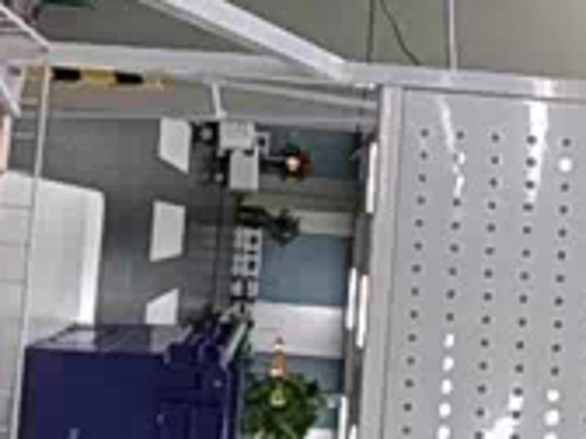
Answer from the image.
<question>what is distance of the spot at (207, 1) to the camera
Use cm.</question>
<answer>41.0 centimeters</answer>
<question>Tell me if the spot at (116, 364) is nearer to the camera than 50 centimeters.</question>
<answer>No</answer>
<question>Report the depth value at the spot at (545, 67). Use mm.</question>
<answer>2167 millimeters</answer>
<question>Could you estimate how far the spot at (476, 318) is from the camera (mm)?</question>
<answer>544 millimeters</answer>
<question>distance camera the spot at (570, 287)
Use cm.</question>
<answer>54.6 centimeters</answer>
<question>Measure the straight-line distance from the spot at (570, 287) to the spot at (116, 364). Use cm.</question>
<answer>77.7 centimeters</answer>
